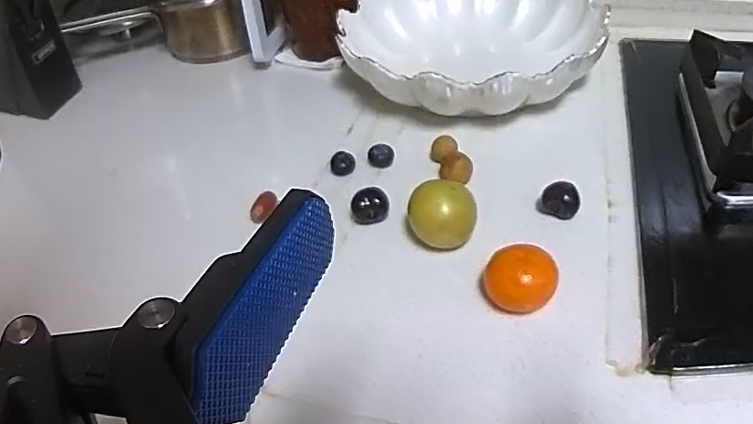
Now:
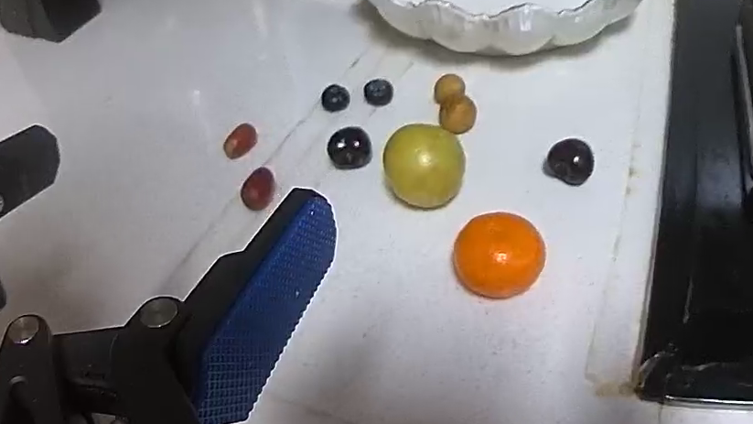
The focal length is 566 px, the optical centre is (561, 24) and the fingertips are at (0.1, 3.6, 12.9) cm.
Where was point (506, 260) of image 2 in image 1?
[531, 280]
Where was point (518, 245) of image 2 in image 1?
[538, 268]
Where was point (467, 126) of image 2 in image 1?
[466, 179]
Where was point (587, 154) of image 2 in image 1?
[574, 192]
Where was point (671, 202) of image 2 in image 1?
[646, 224]
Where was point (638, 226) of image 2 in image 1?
[623, 245]
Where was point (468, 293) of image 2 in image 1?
[499, 312]
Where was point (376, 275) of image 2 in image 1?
[414, 305]
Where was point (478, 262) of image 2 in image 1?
[508, 284]
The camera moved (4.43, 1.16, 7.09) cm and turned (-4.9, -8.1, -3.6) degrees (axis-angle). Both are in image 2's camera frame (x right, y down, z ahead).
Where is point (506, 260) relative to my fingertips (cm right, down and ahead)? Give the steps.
In image 1: (531, 280)
Lens distortion: large, but it has little effect on this depth
With the camera's turn undone = (531, 280) rotated by (4.9, 8.1, 3.6) degrees = (597, 224)
Disparity in x = 597 − 506 = 91 px
Pixels from centre = 597 − 561 = 36 px
Depth = (focal length × move right − pixels from centre × move ahead) ÷ disparity = (566 × 4.43 − 36 × 7.09) ÷ 91 = (2507.38 − 255.24) ÷ 91 = 2252.14 ÷ 91 = 24.7 cm
Right of the camera ≈ -2.6 cm
Down from the camera ≈ 11.0 cm
From the fingertips = (right, down, depth) − fingertips = (-2.6, 11.0, 24.7) − (0.1, 3.6, 12.9) = (-2.7, 7.4, 11.8) cm
Between the fingers? no
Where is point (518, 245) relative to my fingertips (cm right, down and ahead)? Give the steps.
In image 1: (538, 268)
Lens distortion: large, but it has little effect on this depth
With the camera's turn undone = (538, 268) rotated by (4.9, 8.1, 3.6) degrees = (604, 214)
Disparity in x = 604 − 518 = 86 px
Pixels from centre = 604 − 561 = 43 px
Depth = (focal length × move right − pixels from centre × move ahead) ÷ disparity = (566 × 4.43 − 43 × 7.09) ÷ 86 = (2507.38 − 304.87) ÷ 86 = 2202.51 ÷ 86 = 25.6 cm
Right of the camera ≈ -2.1 cm
Down from the camera ≈ 10.6 cm
From the fingertips = (right, down, depth) − fingertips = (-2.1, 10.6, 25.6) − (0.1, 3.6, 12.9) = (-2.2, 7.0, 12.7) cm
Between the fingers? no
